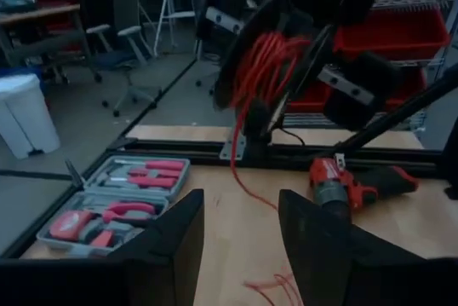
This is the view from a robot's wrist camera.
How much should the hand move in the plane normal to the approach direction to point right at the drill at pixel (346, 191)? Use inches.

It's 7.8in right and 6.1in down in the gripper's frame.

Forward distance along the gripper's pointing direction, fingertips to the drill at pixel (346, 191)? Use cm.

About 30.8cm, forward only.

